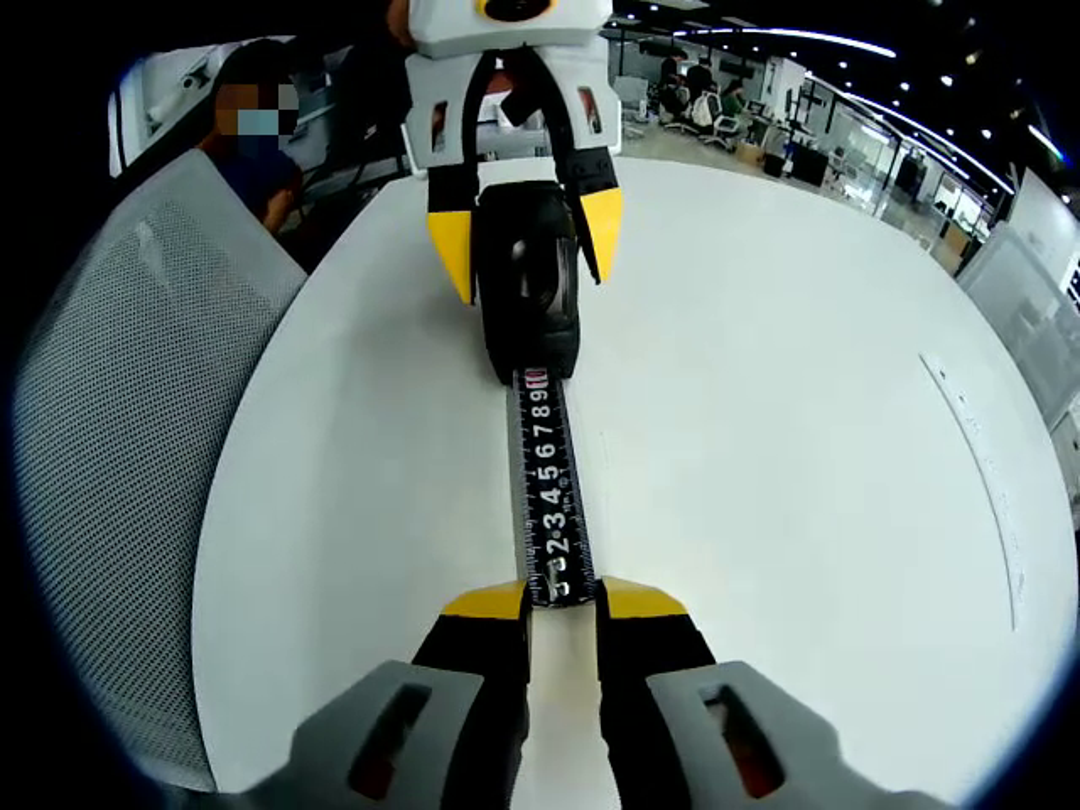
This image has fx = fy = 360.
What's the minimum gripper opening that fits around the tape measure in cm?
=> Just about 2.2 centimetres.
